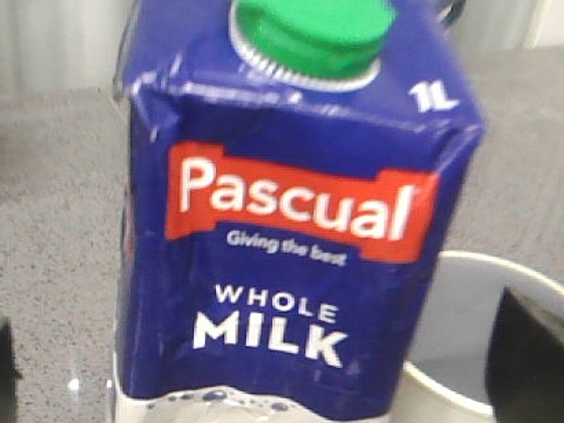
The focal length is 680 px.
Operator: pixel (185, 400) or pixel (233, 247) nearer to camera
Robot: pixel (233, 247)
Operator: Say the depth of pixel (369, 59).
Robot: 13.5 cm
Operator: Tell me how far it is between pixel (224, 203) and pixel (296, 84).
Robot: 2.8 cm
Operator: For my depth test, please say which of pixel (394, 367) and pixel (224, 203) is the farther object.
Robot: pixel (394, 367)
Operator: How far from the camera would you say pixel (296, 84) is?
Robot: 13.0 cm
Operator: Based on this photo, what's the distance between pixel (274, 271) and pixel (233, 247)?
Robot: 1.1 cm
